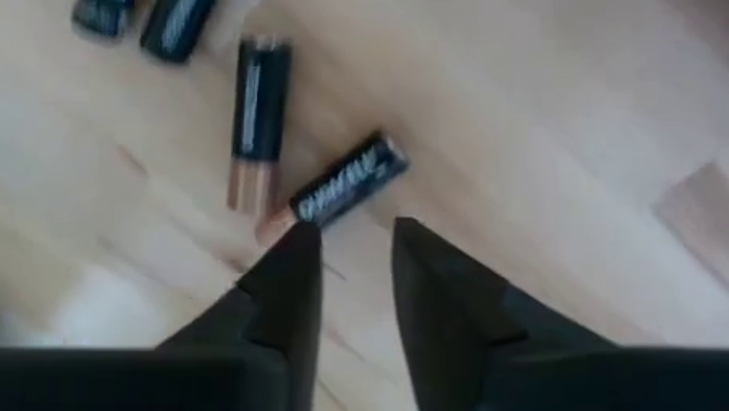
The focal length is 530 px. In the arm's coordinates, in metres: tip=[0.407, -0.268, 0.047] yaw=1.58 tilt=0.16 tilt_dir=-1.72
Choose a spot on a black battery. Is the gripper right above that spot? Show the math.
Black battery: at (320, 203)
Where the gripper would land: (360, 186)
Offset right in the picture: about -0.010 m
Offset up in the picture: about -0.006 m
Picture right, in the arm's axes = (cos(yaw), sin(yaw)) = (cos(1.58), sin(1.58)) = (-0.009, 1.000)
Picture up, in the arm's axes = (-sin(yaw), cos(yaw)) = (-1.000, -0.009)
Move = offset right * picture right + offset up * picture up = -0.010 * (-0.009, 1.000) + (-0.006) * (-1.000, -0.009) = (0.006, -0.010) m
New position = tip + move = (0.407, -0.268) + (0.006, -0.010) = (0.413, -0.278) m
Length of the move = sqrt(0.006^2 + (-0.010)^2) = 0.012 m
Lined up (within 0.02 m)? 0.012 < 0.02, so yes
